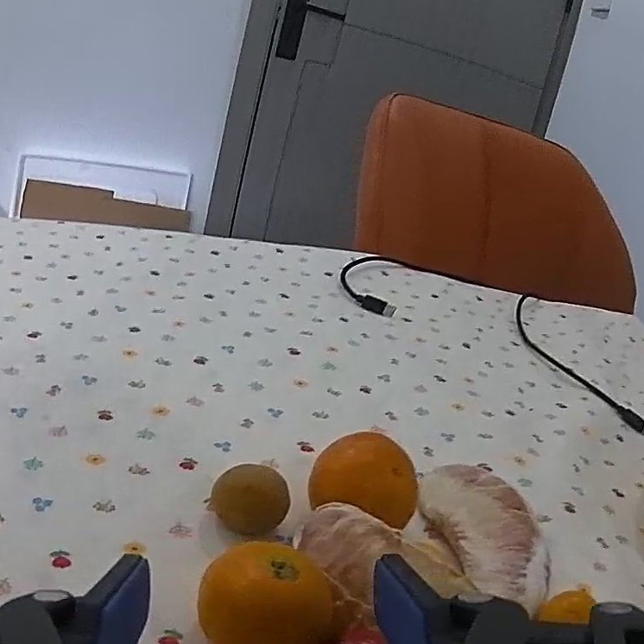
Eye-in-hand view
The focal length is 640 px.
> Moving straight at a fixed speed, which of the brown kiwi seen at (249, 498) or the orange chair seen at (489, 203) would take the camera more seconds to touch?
The orange chair.
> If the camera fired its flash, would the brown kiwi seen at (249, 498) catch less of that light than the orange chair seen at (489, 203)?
No.
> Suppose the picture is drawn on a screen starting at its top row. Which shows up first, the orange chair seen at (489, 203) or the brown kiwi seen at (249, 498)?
The orange chair.
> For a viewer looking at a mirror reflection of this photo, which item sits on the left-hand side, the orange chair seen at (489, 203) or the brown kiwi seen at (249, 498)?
The orange chair.
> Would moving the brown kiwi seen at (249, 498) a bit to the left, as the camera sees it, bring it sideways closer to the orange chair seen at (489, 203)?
No.
